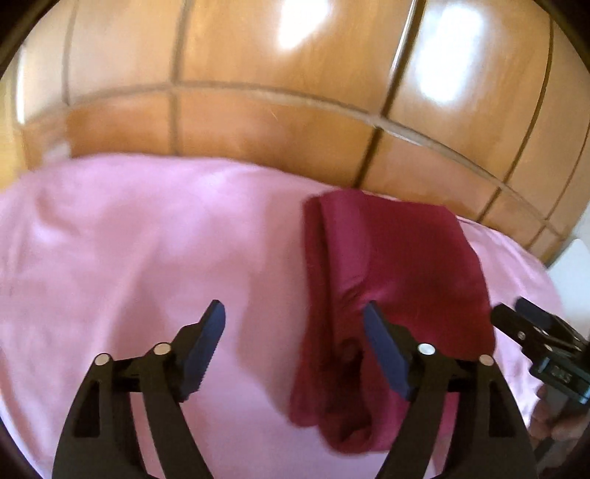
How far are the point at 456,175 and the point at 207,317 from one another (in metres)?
0.572

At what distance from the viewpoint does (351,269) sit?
176 millimetres

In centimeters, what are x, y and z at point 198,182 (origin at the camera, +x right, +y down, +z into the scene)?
(-14.0, -9.0, 30.2)

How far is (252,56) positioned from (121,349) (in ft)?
1.474

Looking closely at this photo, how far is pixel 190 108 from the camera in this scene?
0.355 meters

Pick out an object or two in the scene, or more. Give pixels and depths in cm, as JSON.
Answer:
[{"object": "pink bedsheet", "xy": [129, 251], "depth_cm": 19.4}, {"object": "dark red garment", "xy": [395, 280], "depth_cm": 17.9}]

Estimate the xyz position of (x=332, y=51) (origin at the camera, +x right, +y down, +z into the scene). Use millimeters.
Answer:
(65, -333, 284)

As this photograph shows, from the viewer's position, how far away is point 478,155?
1.234ft

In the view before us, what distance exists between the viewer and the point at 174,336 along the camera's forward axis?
0.150 m

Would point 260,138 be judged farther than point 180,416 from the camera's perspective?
Yes

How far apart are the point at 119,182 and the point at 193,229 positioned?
187 millimetres

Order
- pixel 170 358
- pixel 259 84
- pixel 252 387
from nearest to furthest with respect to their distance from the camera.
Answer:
pixel 170 358, pixel 252 387, pixel 259 84

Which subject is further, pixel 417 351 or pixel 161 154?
pixel 161 154

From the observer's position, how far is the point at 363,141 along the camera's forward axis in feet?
1.333

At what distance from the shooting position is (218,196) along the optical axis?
0.284 m

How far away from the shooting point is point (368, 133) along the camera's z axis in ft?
1.286

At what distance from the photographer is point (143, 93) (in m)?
0.311

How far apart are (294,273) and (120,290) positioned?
0.562 ft
